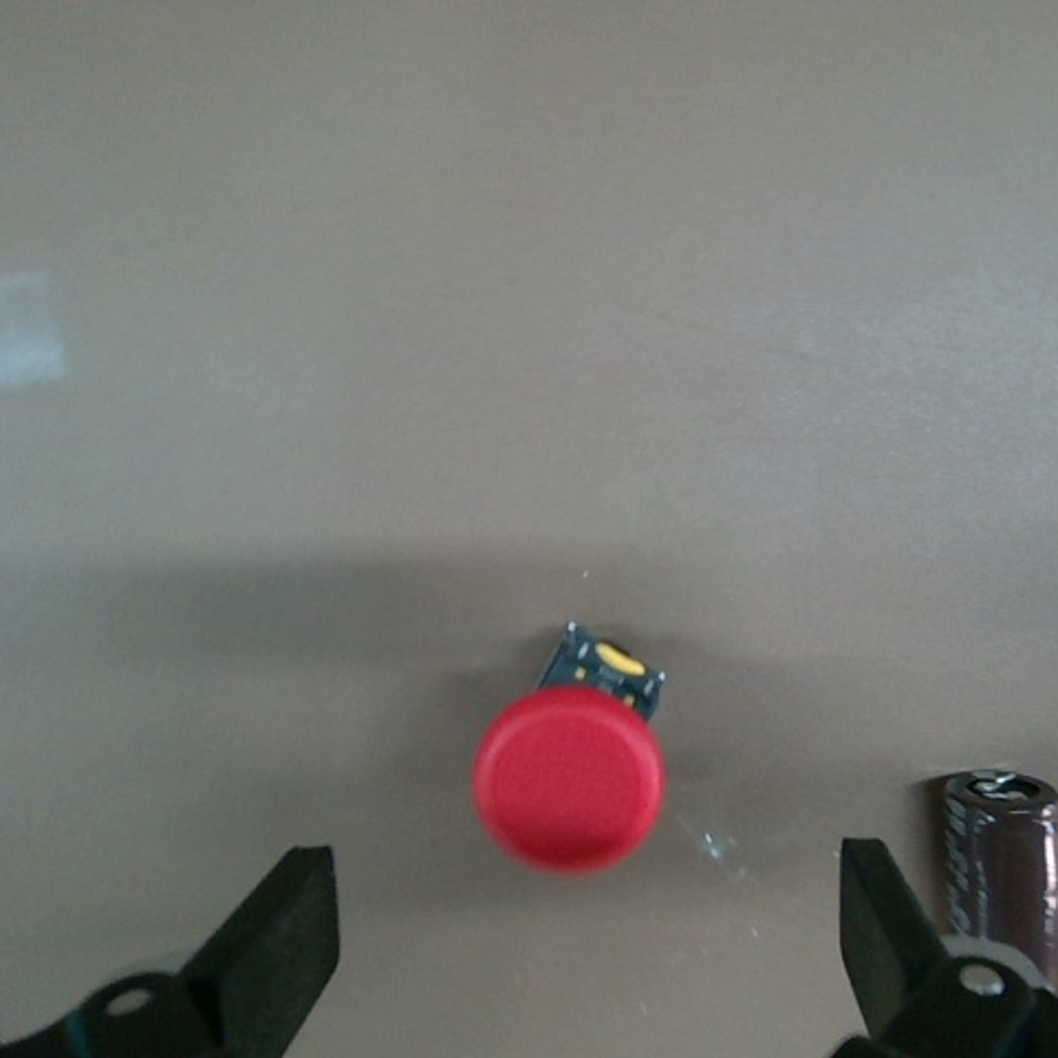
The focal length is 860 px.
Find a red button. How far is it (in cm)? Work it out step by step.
Pixel: (567, 776)
Edges: (501, 713), (660, 808)
Size in pixels = sqrt((660 - 501)**2 + (808 - 713)**2) = 185 px
Actual size ~ 3.9 cm
Depth = focal length * actual size / size in pixels = 860 * 3.9 / 185 = 18.1 cm
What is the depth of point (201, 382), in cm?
23.5
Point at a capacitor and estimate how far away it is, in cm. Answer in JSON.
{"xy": [1001, 860], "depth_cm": 23.4}
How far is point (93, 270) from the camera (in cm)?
23.1
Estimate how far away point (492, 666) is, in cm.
24.4
